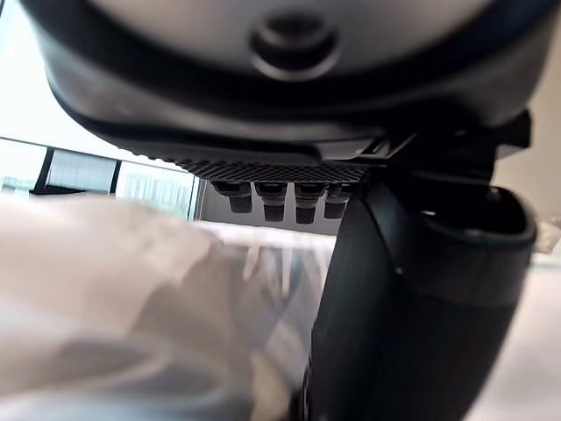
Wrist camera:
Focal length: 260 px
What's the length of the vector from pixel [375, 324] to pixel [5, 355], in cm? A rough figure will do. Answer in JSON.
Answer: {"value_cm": 14}
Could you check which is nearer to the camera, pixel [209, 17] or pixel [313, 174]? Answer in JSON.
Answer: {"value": "pixel [209, 17]"}
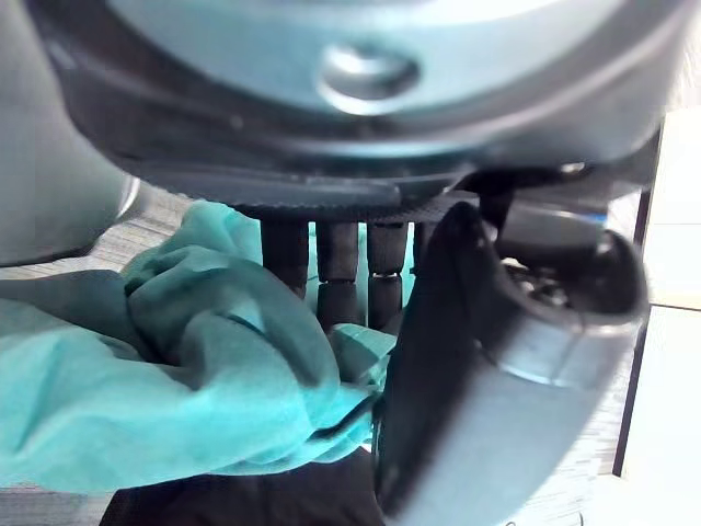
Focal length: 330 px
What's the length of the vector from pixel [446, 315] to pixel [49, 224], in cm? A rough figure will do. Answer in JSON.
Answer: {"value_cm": 22}
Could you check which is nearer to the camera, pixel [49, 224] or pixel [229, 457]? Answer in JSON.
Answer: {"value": "pixel [229, 457]"}
